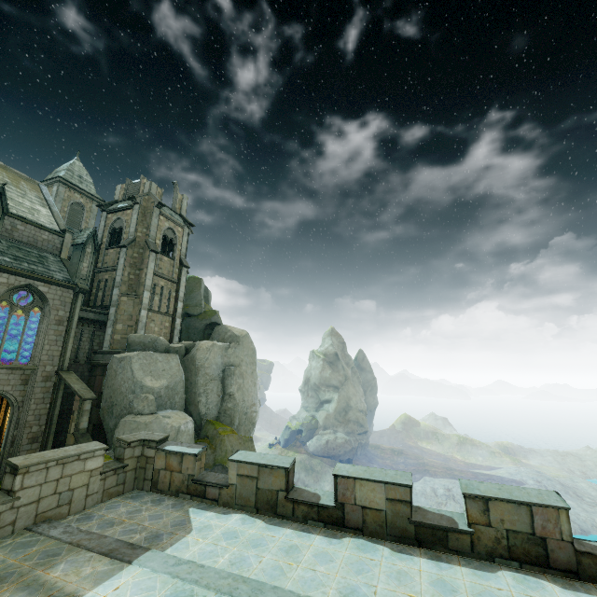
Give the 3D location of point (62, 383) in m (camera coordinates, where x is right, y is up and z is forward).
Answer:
(-16.72, -6.06, 21.19)

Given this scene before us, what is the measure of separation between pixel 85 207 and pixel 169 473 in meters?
38.5

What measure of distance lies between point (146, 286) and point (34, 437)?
1278 cm

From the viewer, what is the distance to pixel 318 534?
340 inches

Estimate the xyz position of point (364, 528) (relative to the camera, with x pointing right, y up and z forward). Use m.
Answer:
(1.91, -6.69, 8.68)

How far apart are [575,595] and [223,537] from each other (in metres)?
8.32

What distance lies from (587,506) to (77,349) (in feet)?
243

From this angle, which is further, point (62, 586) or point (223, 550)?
point (223, 550)

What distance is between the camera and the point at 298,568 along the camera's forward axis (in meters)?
7.13

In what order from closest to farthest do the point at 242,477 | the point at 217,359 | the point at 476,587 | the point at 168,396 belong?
the point at 476,587 < the point at 242,477 < the point at 168,396 < the point at 217,359

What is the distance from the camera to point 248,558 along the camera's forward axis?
747 cm

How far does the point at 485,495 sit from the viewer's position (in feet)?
25.7

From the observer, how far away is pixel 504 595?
641cm

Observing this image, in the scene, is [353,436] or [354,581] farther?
[353,436]

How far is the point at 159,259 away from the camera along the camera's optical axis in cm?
2842

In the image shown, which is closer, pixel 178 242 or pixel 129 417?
pixel 129 417

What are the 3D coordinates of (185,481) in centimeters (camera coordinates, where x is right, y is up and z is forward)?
(-418, -676, 1102)

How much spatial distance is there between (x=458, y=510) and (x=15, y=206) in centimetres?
6758

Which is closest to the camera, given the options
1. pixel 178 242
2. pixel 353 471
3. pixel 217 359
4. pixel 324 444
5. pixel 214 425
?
pixel 353 471

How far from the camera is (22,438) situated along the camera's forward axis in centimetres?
1931

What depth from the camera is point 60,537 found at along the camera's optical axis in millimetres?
7891

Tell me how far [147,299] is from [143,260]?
11.9ft

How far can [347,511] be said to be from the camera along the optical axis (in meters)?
8.93
